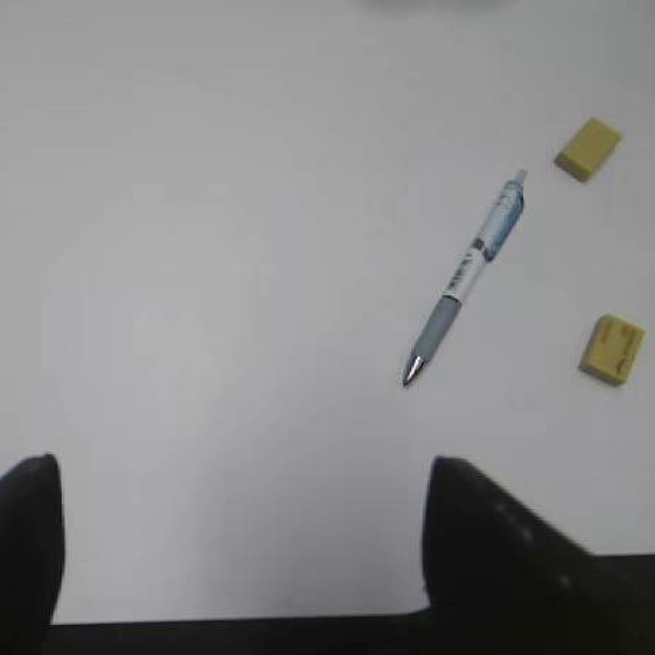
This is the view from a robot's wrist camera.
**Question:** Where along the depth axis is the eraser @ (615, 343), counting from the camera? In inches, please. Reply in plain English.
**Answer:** The range from the camera to the eraser @ (615, 343) is 14.8 inches.

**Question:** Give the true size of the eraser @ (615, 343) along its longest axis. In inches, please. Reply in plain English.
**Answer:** At full length, the eraser @ (615, 343) measures close to 1.3 inches.

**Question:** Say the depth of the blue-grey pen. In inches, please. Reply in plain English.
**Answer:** The blue-grey pen appears at a camera distance of 15.8 inches.

